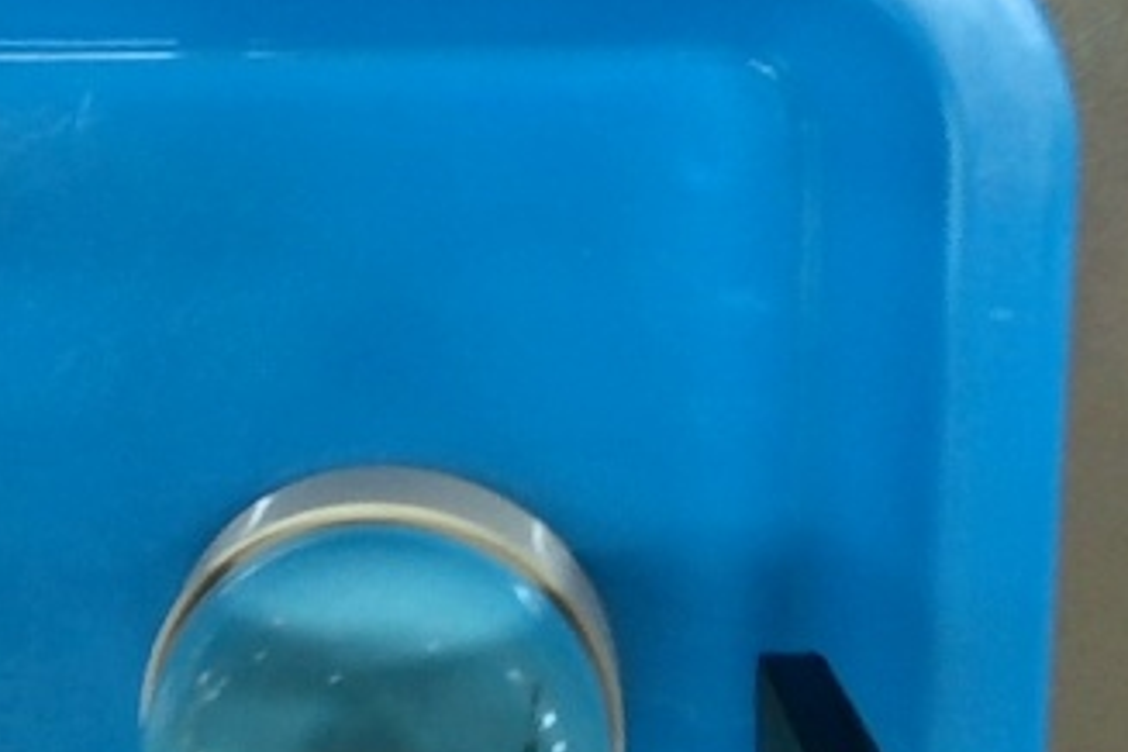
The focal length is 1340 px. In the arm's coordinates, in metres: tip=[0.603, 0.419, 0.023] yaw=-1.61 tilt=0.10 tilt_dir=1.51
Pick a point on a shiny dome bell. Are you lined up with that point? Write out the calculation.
Shiny dome bell: pixel (384, 736)
Where the gripper would land: (361, 681)
Offset right in the picture ≈ 0.004 m
Offset up in the picture ≈ 0.001 m
Picture right, in the arm's axes = (cos(yaw), sin(yaw)) = (cos(-1.61), sin(-1.61)) = (-0.039, -0.999)
Picture up, in the arm's axes = (-sin(yaw), cos(yaw)) = (0.999, -0.039)
Move = offset right × picture right + offset up × picture up = 0.004 × (-0.039, -0.999) + 0.001 × (0.999, -0.039) = (0.001, -0.004) m
Goal = tip + move = (0.603, 0.419) + (0.001, -0.004) = (0.604, 0.415) m
Distance to move = √(0.001² + (-0.004)²) = 0.004 m
Lined up (within 0.02 m)? 0.004 < 0.02, so yes
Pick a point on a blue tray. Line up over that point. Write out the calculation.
Blue tray: pixel (25, 225)
Where the gripper would land: (361, 681)
Offset right in the picture ≈ -0.049 m
Offset up in the picture ≈ 0.054 m
Picture right, in the arm's axes = (cos(yaw), sin(yaw)) = (cos(-1.61), sin(-1.61)) = (-0.039, -0.999)
Picture up, in the arm's axes = (-sin(yaw), cos(yaw)) = (0.999, -0.039)
Move = offset right × picture right + offset up × picture up = -0.049 × (-0.039, -0.999) + 0.054 × (0.999, -0.039) = (0.056, 0.047) m
Goal = tip + move = (0.603, 0.419) + (0.056, 0.047) = (0.659, 0.466) m
Distance to move = √(0.056² + 0.047²) = 0.073 m
Lined up to begin with (within 0.02 m)? 0.073 ≥ 0.02, so no
